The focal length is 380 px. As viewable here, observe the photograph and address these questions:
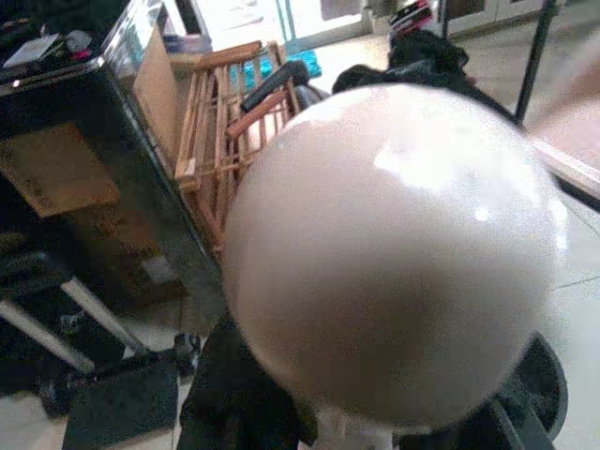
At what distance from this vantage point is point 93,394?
85.4cm

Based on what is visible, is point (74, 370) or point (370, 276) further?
point (74, 370)

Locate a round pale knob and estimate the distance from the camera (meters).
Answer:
(394, 253), 0.068 meters

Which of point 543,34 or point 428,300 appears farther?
point 543,34

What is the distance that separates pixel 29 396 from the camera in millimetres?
940

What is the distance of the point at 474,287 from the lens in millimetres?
67

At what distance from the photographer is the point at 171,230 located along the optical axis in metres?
0.70

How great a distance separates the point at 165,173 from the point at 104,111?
138 millimetres

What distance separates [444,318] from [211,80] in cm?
101.0

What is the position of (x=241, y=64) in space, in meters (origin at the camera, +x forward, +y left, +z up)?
(0.994, 0.163, 0.410)

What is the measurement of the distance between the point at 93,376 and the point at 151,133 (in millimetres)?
593

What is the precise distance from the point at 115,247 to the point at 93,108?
0.46 m

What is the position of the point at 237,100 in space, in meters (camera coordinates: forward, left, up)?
(0.851, 0.148, 0.270)

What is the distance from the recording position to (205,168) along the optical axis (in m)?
0.70

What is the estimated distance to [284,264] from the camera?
2.94 inches

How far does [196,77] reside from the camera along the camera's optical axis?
983 mm

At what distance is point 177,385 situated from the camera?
2.813 ft

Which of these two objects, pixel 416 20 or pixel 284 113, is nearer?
pixel 284 113
